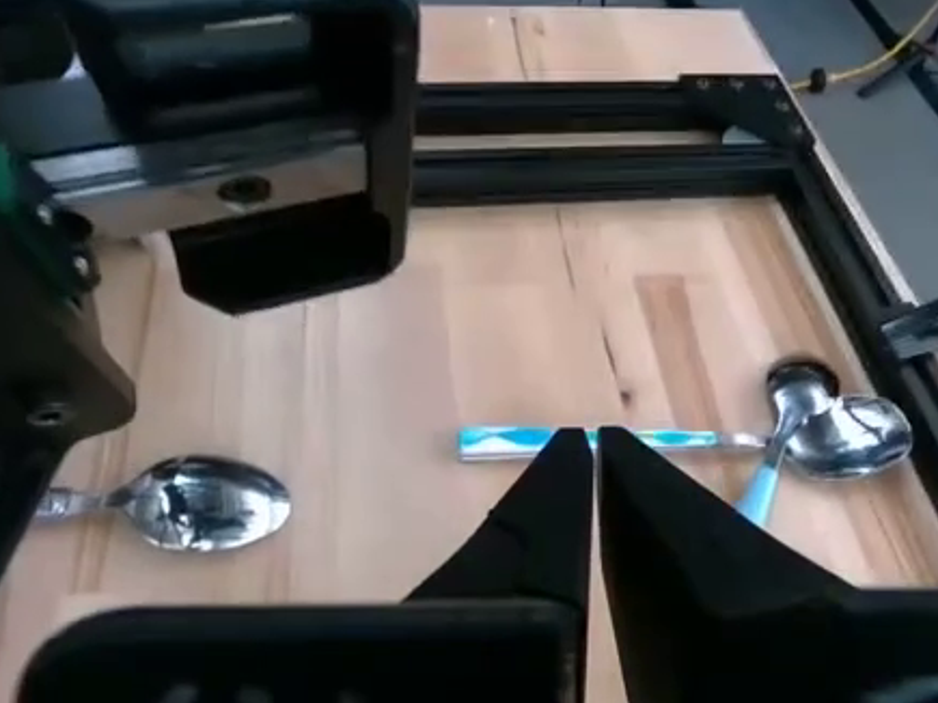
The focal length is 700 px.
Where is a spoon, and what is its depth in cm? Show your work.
Position in the image: (205, 505)
Edges: (162, 462), (162, 546)
Apparent size = 546 - 462 = 84 px
Physical size ≈ 2.8 cm
Distance = focal length · physical size / apparent size = 700 · 2.8 / 84 = 23.3 cm
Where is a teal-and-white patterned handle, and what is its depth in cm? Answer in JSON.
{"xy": [488, 443], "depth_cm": 26.8}
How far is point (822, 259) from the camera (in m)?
0.344
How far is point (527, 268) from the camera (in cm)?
32.6
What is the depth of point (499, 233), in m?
0.337
